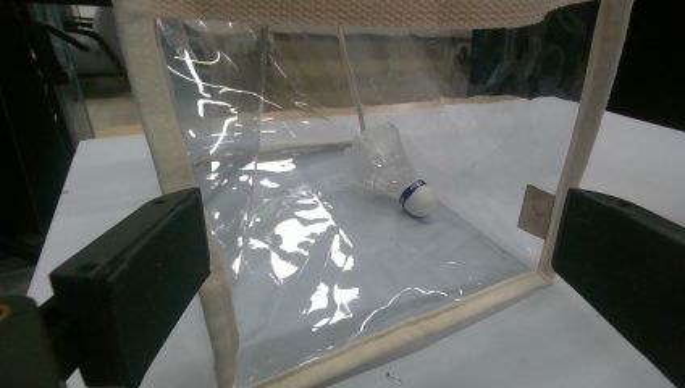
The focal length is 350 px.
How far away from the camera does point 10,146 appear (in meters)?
1.118

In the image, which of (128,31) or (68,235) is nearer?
(128,31)

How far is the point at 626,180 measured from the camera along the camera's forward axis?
39.1 centimetres

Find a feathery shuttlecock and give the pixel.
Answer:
(396, 172)

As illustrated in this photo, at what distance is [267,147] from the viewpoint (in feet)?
1.223

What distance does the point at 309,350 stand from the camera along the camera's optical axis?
17.6cm

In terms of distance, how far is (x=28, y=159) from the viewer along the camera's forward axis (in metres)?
1.170

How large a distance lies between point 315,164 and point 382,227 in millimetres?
121

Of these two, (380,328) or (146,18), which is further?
(380,328)

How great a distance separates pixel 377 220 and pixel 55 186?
4.767 ft

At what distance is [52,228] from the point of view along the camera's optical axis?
0.241 meters

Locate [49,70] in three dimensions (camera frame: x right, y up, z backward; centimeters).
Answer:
(-98.7, 41.7, -117.0)

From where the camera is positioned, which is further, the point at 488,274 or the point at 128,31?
the point at 488,274

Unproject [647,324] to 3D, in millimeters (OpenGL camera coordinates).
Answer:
(65, -28, -74)

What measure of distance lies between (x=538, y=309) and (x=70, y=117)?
64.20 inches

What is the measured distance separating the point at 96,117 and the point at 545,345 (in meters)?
2.840

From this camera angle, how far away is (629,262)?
0.078 metres

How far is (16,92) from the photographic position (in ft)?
3.572
